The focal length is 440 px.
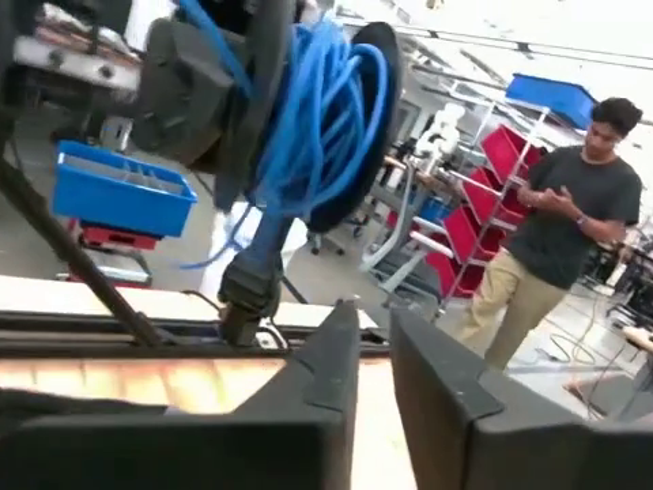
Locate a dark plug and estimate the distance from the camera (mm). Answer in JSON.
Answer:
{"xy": [253, 278], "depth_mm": 640}

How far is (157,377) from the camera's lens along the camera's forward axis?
0.579m

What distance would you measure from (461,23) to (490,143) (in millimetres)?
2340

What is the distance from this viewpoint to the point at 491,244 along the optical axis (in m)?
3.349

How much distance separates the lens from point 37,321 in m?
0.557

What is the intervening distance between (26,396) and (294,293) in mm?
2430

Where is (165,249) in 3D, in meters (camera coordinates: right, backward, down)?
(-0.929, -2.551, 0.028)

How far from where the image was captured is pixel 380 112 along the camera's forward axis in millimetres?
109

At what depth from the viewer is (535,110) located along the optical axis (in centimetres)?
302.4

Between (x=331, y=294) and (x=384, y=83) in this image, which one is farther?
(x=331, y=294)

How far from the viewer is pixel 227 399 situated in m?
0.595

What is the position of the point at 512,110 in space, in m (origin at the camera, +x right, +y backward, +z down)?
(1.377, -3.230, -0.993)

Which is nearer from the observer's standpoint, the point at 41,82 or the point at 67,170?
the point at 41,82

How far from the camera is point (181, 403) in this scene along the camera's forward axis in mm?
554

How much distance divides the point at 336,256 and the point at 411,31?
307.7 cm

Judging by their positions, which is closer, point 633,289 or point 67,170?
point 67,170

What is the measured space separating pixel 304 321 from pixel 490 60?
4924mm

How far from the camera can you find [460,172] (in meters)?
3.495
